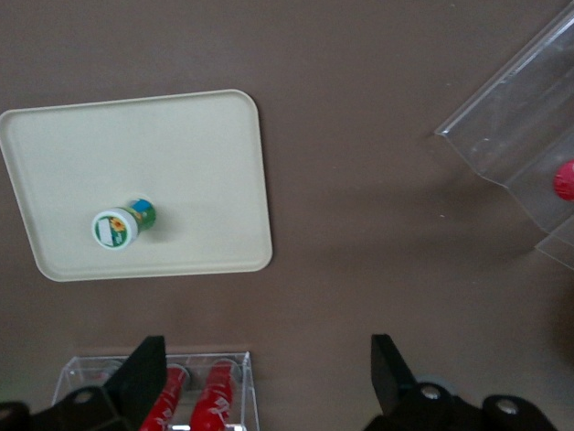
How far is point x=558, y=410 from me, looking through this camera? 59.2 centimeters.
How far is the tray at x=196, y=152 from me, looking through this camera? 50.9 centimeters.
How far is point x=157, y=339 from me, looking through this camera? 14.0 centimeters.
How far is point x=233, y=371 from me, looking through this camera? 57.4 centimeters.
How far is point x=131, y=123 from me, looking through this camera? 50.3 centimeters.
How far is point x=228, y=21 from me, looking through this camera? 46.1 centimeters.
